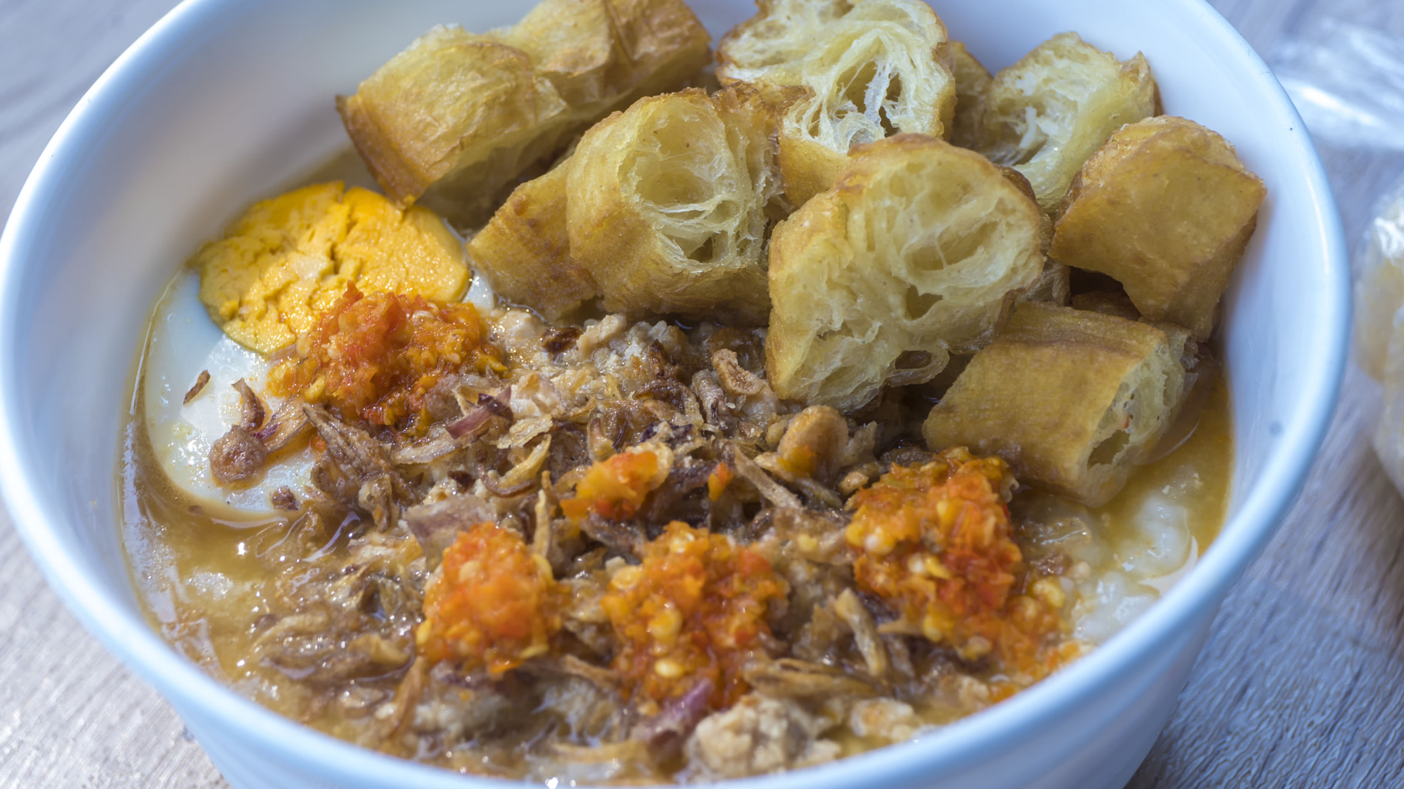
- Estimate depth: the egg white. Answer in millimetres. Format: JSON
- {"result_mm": 247}
